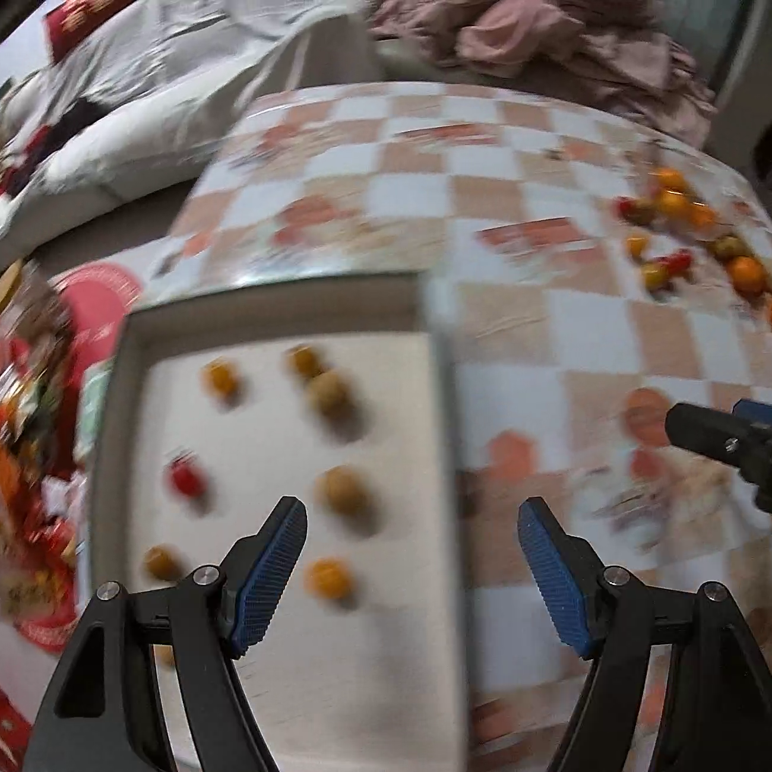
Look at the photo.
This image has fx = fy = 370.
Judging by the image, which way, down or up, should the brown fruit @ 343,492 go to reach the tray @ 363,687?
down

Is the brown fruit @ 343,492 narrow enough relative to a 2 inches gripper opening? (yes/no)
yes

